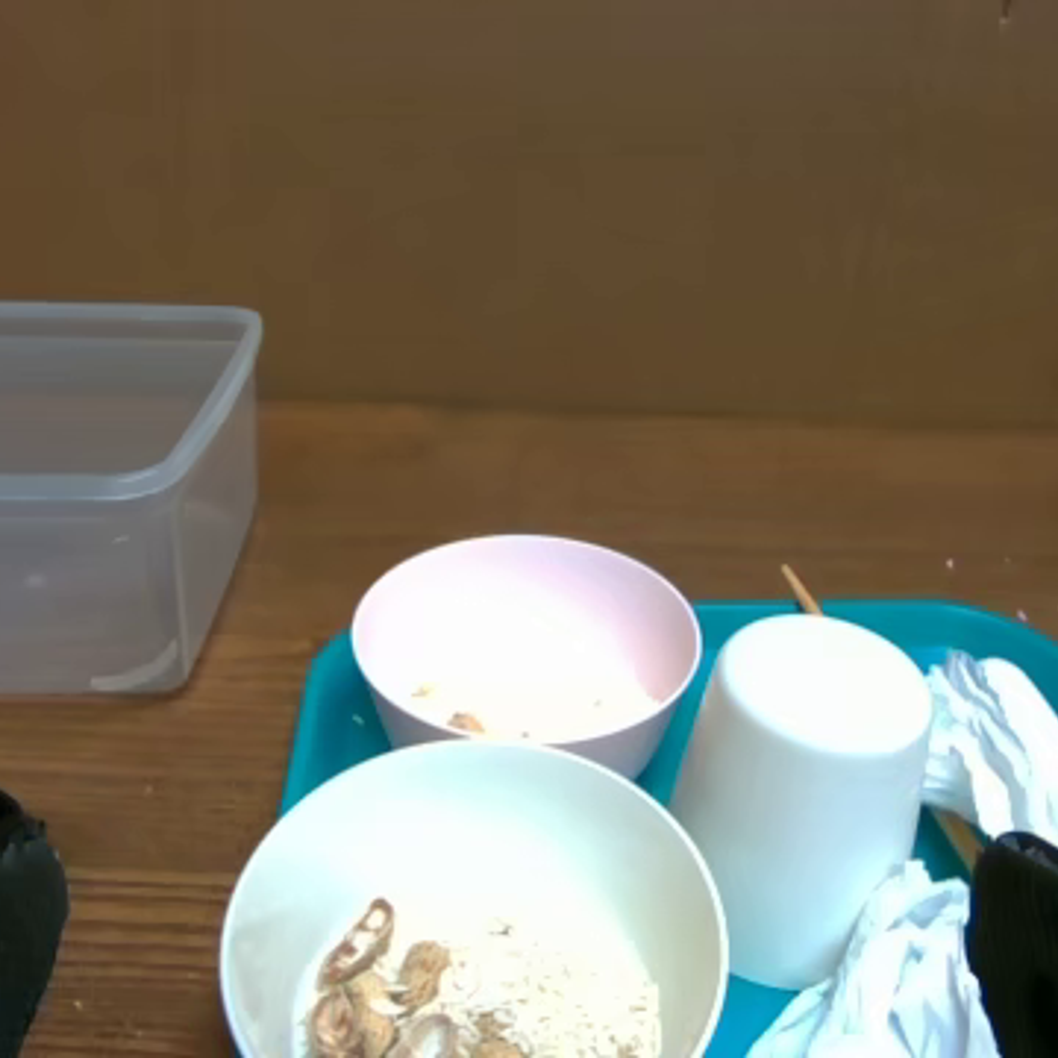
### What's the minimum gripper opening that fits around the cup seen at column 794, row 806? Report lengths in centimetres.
6.2 cm

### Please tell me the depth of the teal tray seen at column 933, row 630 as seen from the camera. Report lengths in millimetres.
399 mm

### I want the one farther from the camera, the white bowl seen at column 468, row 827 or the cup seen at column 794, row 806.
the white bowl

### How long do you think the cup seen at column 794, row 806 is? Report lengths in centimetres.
10.1 cm

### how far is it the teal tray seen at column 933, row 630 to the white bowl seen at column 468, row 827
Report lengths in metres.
0.229 m

